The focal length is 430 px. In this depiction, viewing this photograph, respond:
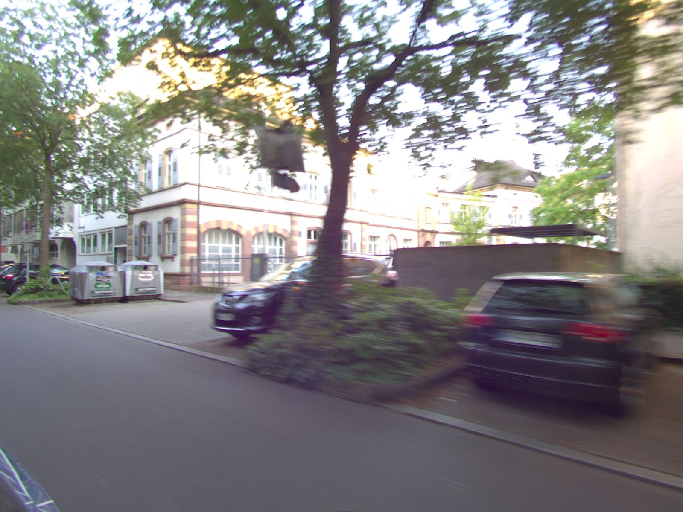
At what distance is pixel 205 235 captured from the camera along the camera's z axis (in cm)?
2244

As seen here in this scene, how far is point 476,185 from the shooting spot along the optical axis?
46411mm

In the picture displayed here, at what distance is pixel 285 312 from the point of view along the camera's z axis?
6626 mm

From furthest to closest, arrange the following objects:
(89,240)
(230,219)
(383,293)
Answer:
(89,240) > (230,219) > (383,293)

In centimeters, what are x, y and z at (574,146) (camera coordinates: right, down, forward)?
(504, -229, 911)

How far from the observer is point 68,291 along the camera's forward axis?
1833cm

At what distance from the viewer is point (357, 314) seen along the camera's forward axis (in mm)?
6574

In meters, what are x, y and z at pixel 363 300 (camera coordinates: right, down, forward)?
(0.33, 0.64, 6.35)

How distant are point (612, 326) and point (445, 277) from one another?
767 centimetres

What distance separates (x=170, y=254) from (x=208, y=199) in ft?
11.7

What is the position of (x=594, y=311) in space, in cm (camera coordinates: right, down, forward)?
(240, 51, 400)

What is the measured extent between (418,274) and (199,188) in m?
14.1

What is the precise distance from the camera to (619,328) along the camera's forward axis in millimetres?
3914

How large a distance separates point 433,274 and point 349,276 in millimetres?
6152

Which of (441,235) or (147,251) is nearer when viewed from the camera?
(147,251)

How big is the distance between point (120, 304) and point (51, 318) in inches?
172

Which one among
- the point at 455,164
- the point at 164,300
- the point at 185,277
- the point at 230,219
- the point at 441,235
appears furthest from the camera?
the point at 441,235

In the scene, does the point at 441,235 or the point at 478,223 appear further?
the point at 441,235

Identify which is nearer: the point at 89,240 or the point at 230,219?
the point at 230,219

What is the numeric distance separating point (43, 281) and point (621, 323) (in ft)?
65.8

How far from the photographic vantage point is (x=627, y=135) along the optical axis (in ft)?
22.3

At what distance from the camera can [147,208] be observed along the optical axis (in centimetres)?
2438

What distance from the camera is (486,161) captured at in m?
10.2
